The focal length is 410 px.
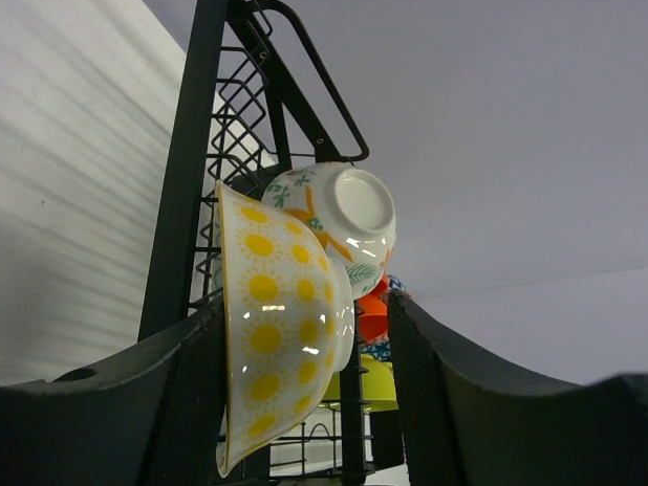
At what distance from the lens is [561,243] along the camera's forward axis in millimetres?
827

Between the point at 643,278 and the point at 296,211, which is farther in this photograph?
the point at 643,278

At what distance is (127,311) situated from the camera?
28.2 cm

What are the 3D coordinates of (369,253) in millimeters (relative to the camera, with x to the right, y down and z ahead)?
(35, 8, 314)

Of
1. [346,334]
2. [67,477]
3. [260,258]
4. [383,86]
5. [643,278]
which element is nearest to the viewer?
[67,477]

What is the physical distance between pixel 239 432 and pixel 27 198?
198mm

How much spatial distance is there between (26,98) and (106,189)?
0.07 meters

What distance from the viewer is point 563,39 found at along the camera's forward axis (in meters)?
0.40

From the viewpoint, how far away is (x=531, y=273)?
97.2cm

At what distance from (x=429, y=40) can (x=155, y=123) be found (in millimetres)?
272

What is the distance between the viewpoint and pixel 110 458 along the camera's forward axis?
0.07 meters

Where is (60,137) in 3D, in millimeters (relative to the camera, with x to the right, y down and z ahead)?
(-166, -66, 258)

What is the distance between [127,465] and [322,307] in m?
0.08

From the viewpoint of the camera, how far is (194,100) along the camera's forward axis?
197mm

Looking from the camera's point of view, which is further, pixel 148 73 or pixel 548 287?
pixel 548 287

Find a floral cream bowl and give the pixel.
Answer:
[341,218]

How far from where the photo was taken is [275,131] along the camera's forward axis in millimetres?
360

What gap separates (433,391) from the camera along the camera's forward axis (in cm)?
6.5
